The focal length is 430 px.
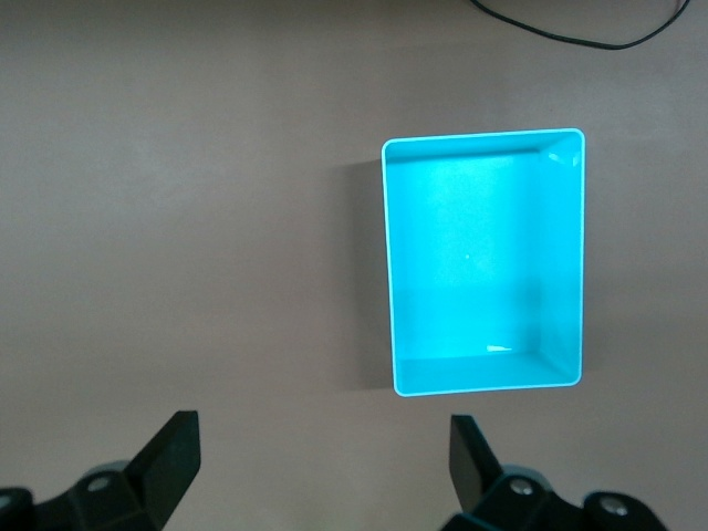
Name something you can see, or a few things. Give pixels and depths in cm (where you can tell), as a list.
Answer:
- bin [483, 263]: 61.9 cm
- cable [600, 45]

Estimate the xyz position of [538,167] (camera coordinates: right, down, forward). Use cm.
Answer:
(25.5, -14.0, 60.0)

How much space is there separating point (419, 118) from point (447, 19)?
0.445 feet

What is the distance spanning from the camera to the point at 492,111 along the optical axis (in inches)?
23.30

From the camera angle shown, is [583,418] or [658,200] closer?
[658,200]

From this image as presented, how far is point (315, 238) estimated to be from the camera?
2.027 ft

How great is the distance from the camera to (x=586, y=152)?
60.0cm

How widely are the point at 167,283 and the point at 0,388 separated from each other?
315mm

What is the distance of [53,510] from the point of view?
0.337 ft

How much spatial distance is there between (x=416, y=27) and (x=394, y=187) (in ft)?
0.712

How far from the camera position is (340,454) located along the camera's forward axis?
666mm

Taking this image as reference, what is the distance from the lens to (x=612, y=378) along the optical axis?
2.121 feet

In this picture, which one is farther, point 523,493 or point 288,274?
point 288,274

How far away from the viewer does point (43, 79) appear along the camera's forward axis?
58.7 centimetres

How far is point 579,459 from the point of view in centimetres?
66.6

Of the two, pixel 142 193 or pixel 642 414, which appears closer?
pixel 142 193

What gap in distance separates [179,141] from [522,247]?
0.510m

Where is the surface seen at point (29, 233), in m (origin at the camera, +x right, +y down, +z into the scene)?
(-0.477, -0.049, 0.618)
